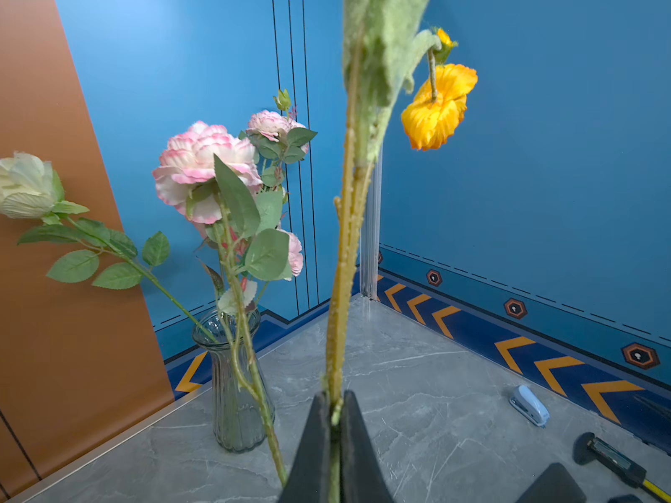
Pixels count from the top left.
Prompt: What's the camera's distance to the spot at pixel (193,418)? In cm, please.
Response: It's roughly 54 cm from the lens.

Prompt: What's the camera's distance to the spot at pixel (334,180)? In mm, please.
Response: Looks like 751 mm.

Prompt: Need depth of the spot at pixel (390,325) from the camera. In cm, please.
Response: Depth: 77 cm.

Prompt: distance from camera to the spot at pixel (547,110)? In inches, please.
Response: I'd estimate 20 in.

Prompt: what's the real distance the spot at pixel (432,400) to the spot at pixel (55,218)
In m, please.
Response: Looks like 0.64 m.

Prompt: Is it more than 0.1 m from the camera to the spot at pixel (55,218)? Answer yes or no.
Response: yes

